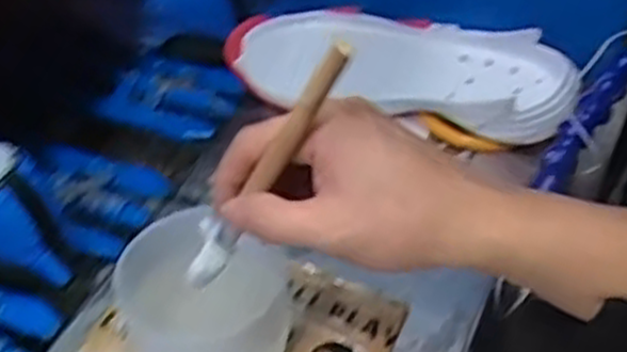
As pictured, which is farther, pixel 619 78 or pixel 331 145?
pixel 619 78

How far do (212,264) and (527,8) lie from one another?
1.530ft

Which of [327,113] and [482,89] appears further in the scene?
[482,89]

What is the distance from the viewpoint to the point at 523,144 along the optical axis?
63.6cm

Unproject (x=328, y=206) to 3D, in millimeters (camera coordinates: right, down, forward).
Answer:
(7, 14, 378)

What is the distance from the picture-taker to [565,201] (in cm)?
38.9

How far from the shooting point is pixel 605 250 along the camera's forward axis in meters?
0.367

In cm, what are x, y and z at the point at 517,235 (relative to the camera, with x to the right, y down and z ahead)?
(8.9, 2.6, 36.7)

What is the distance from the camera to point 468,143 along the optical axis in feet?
2.161

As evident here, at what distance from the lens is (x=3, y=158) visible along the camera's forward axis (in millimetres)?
558

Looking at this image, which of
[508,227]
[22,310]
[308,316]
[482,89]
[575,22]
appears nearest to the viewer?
[508,227]

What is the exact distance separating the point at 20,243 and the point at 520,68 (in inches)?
15.39

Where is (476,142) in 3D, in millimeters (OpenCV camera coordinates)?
(127, -26, 655)

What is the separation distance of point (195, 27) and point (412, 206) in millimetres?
452

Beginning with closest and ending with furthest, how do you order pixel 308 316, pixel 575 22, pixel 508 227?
pixel 508 227 < pixel 308 316 < pixel 575 22

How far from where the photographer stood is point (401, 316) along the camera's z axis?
0.535m

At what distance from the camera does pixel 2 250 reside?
56.3 centimetres

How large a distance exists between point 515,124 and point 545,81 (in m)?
0.049

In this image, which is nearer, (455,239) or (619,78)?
(455,239)

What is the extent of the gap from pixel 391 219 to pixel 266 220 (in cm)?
6.3

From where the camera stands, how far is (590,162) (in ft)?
1.858

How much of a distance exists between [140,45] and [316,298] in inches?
14.11

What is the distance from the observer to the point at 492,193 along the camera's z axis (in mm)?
374
